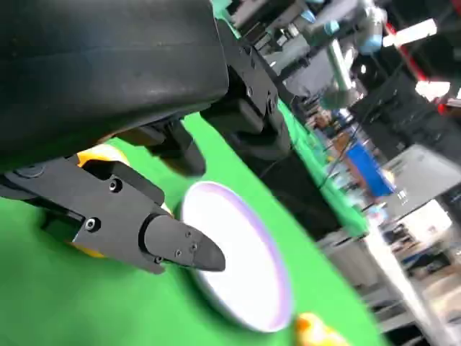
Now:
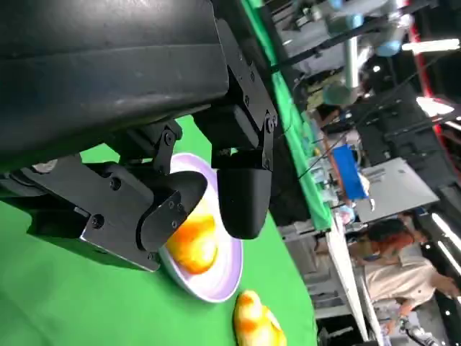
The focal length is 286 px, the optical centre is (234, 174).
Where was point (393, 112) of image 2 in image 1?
[395, 102]
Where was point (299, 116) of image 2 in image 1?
[303, 127]
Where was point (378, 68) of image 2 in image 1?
[364, 68]
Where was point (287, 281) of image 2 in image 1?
[339, 296]
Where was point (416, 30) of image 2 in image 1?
[390, 25]
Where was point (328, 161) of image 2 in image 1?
[344, 164]
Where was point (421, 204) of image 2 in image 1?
[452, 185]
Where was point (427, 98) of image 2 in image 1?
[422, 82]
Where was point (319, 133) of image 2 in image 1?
[327, 140]
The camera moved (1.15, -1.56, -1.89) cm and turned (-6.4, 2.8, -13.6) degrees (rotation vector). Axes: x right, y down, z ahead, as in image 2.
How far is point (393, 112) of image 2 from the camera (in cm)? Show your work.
Same point in image 1: (395, 102)
Lens distortion: small
Without the rotation = (395, 102) rotated by (6.4, -2.8, 13.6) degrees = (397, 109)
Disparity in x = 397 − 393 = 4 px, too small to triangulate
Estimated depth ≈ 242.8 cm
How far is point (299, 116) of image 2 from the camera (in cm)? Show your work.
Same point in image 1: (303, 127)
Lens distortion: small
Without the rotation = (303, 127) rotated by (6.4, -2.8, 13.6) degrees = (303, 111)
Disparity in y = 111 − 116 = -5 px, too small to triangulate
Estimated depth ≈ 148.4 cm
